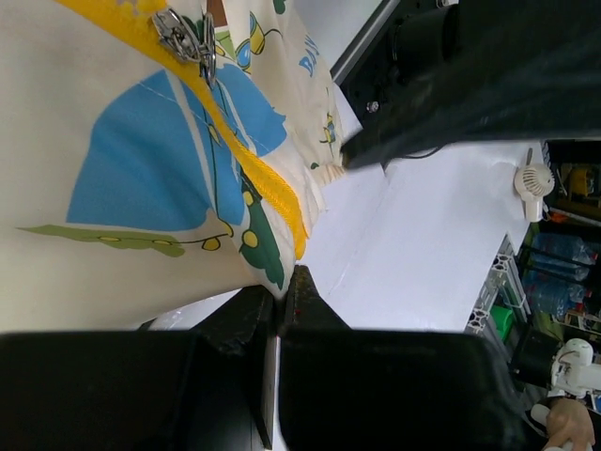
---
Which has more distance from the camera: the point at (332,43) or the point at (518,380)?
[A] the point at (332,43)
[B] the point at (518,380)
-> [B] the point at (518,380)
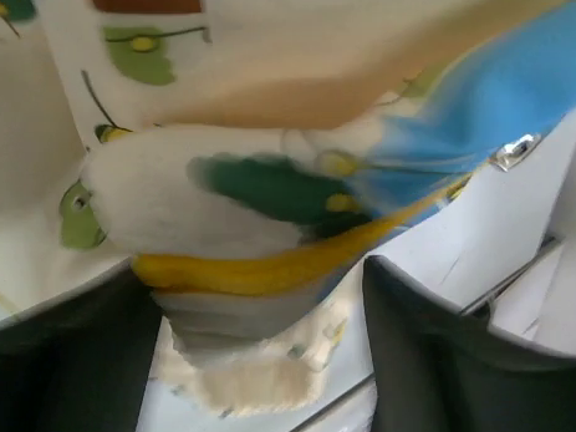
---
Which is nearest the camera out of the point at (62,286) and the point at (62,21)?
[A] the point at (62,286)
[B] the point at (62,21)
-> [B] the point at (62,21)
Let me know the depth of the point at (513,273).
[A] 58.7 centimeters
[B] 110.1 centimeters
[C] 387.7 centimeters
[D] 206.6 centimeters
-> [A] 58.7 centimeters
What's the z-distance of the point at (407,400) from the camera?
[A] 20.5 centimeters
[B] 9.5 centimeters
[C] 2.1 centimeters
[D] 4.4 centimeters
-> [B] 9.5 centimeters
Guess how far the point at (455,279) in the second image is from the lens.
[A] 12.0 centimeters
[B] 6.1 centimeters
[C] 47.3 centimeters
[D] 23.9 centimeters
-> [C] 47.3 centimeters
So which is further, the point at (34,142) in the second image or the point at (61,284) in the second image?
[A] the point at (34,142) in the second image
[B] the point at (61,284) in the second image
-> [B] the point at (61,284) in the second image
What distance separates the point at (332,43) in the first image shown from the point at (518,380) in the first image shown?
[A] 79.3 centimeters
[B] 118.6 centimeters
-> [A] 79.3 centimeters
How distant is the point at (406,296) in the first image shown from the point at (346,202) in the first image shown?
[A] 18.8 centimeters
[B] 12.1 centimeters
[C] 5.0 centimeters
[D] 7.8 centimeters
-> [A] 18.8 centimeters
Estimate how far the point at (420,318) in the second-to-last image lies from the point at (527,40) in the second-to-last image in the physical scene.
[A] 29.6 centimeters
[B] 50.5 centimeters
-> [B] 50.5 centimeters
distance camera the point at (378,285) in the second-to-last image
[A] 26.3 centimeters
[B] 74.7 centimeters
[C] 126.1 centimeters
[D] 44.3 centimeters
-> [D] 44.3 centimeters
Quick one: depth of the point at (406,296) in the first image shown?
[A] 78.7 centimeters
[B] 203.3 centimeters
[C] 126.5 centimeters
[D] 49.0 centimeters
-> [D] 49.0 centimeters
